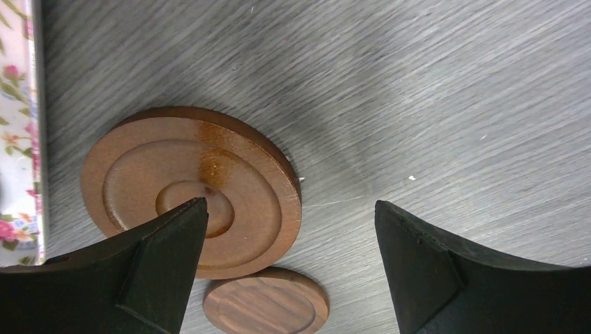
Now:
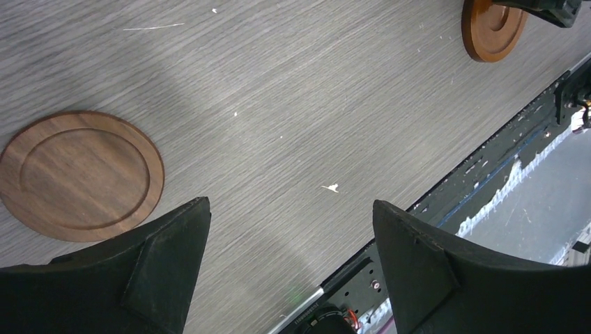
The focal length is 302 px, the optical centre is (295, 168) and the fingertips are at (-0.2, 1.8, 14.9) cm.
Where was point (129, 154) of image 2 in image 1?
[299, 300]
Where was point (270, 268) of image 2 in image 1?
out of view
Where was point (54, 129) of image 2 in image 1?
[240, 286]
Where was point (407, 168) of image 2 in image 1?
out of view
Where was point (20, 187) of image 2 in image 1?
[217, 313]
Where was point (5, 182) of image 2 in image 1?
[208, 311]
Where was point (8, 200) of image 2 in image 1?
[210, 319]
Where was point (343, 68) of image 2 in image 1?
out of view
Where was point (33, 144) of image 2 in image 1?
[225, 293]
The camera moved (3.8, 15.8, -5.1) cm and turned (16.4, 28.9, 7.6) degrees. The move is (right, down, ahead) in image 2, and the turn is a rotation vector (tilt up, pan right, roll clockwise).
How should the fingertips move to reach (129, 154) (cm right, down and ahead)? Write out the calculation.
Same point in image 1: (299, 300)
Lens distortion: small
Without the rotation = (299, 300) rotated by (-16.4, -28.9, -7.6) degrees = (148, 461)
Disparity in y = 461 - 154 = 307 px
Pixels from centre = 461 - 168 = 293 px
Depth = (focal length * move down - pixels from centre * move ahead) / disparity = (302 * 15.8 - 293 * (-5.1)) / 307 = (4771.6 - (-1494.3)) / 307 = 6265.9 / 307 = 20.4 cm
Right of the camera = (x - centre x) * depth / focal length = (129 - 295) * 20.4 / 302 = -11.2 cm
Down from the camera = (y - centre y) * depth / focal length = (154 - 168) * 20.4 / 302 = -0.9 cm
Offset = (right, down, depth) - fingertips = (-11.2, -0.9, 20.4) - (-0.2, 1.8, 14.9) = (-11.0, -2.7, 5.5) cm
Between the fingers? no
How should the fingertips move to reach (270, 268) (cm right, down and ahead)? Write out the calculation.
Same point in image 1: out of view, so can't triangulate
Estimated depth ≈ 30.2 cm
Right of the camera = (x - centre x) * depth / focal length = (270 - 295) * 30.2 / 302 = -2.5 cm
Down from the camera = (y - centre y) * depth / focal length = (268 - 168) * 30.2 / 302 = 10.0 cm
Offset = (right, down, depth) - fingertips = (-2.5, 10.0, 30.2) - (-0.2, 1.8, 14.9) = (-2.3, 8.2, 15.3) cm
Between the fingers? no
